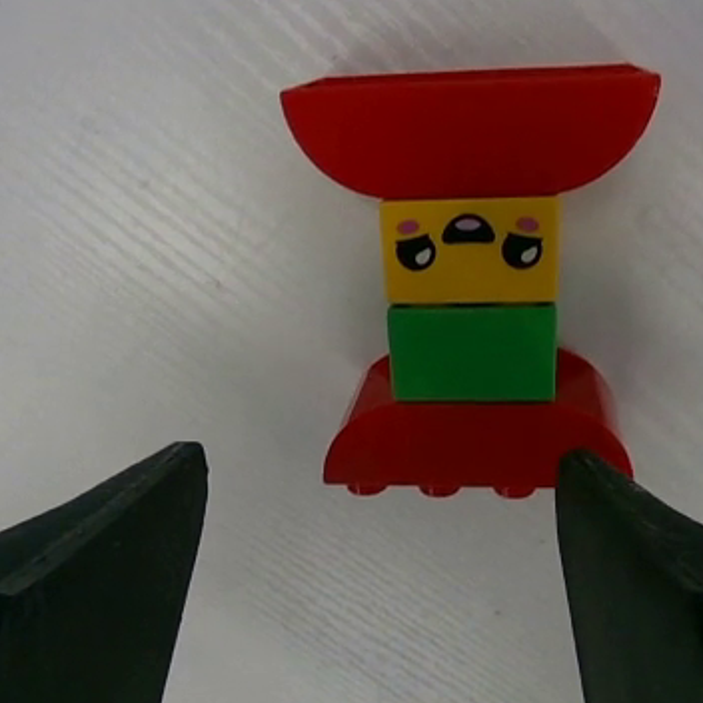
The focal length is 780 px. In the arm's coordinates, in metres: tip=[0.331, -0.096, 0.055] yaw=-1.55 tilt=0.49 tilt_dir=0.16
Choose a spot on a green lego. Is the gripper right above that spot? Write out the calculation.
Green lego: at (454, 352)
Going straight down, the gripper lands at: (379, 443)
Gap right in the picture ≈ 0.014 m
Gap up in the picture ≈ 0.020 m
Picture right, in the arm's axes = (cos(yaw), sin(yaw)) = (cos(-1.55), sin(-1.55)) = (0.021, -1.000)
Picture up, in the arm's axes = (-sin(yaw), cos(yaw)) = (1.000, 0.021)
Move = gap right · picture right + gap up · picture up = 0.014 · (0.021, -1.000) + 0.020 · (1.000, 0.021) = (0.020, -0.014) m
New position = tip + move = (0.331, -0.096) + (0.020, -0.014) = (0.351, -0.110) m
Length of the move = √(0.020² + (-0.014)²) = 0.024 m
Lined up (within 0.02 m)? 0.024 ≥ 0.02, so no
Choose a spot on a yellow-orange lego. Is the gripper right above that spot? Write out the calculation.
Yellow-orange lego: at (454, 250)
Going straight down, the gripper lands at: (379, 443)
Gap right in the picture ≈ 0.015 m
Gap up in the picture ≈ 0.040 m
Picture right, in the arm's axes = (cos(yaw), sin(yaw)) = (cos(-1.55), sin(-1.55)) = (0.021, -1.000)
Picture up, in the arm's axes = (-sin(yaw), cos(yaw)) = (1.000, 0.021)
Move = gap right · picture right + gap up · picture up = 0.015 · (0.021, -1.000) + 0.040 · (1.000, 0.021) = (0.040, -0.014) m
New position = tip + move = (0.331, -0.096) + (0.040, -0.014) = (0.371, -0.110) m
Length of the move = √(0.040² + (-0.014)²) = 0.042 m
Lined up (within 0.02 m)? 0.042 ≥ 0.02, so no
